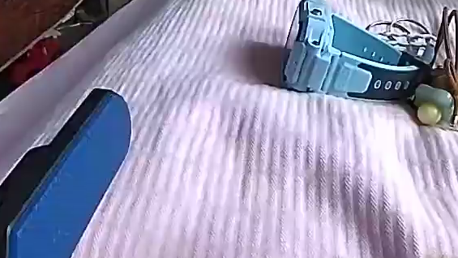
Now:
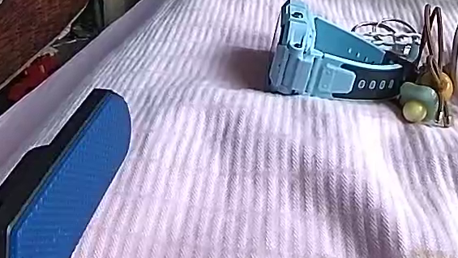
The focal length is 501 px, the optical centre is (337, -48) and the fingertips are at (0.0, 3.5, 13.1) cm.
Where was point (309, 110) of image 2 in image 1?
[325, 109]
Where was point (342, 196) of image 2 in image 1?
[358, 198]
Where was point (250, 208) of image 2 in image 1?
[265, 208]
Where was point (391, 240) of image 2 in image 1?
[407, 244]
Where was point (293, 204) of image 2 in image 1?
[309, 205]
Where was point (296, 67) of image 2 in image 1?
[313, 65]
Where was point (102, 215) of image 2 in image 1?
[112, 211]
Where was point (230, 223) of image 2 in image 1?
[244, 222]
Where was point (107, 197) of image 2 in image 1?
[115, 193]
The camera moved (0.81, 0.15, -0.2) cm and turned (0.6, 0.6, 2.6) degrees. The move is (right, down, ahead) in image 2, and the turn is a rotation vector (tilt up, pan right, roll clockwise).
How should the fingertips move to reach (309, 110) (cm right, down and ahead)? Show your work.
Same point in image 1: (325, 109)
Lens distortion: too large to triangulate
Depth ~ 21.9 cm
Right of the camera ~ -1.3 cm
Down from the camera ~ 7.2 cm
From the fingertips = (right, down, depth) - fingertips = (-1.3, 7.2, 21.9) - (0.0, 3.5, 13.1) = (-1.3, 3.7, 8.8) cm
Between the fingers? no
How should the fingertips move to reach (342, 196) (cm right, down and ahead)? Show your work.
Same point in image 1: (358, 198)
Lens distortion: too large to triangulate
Depth ~ 16.7 cm
Right of the camera ~ 0.2 cm
Down from the camera ~ 8.9 cm
From the fingertips = (right, down, depth) - fingertips = (0.2, 8.9, 16.7) - (0.0, 3.5, 13.1) = (0.2, 5.4, 3.6) cm
Between the fingers? no
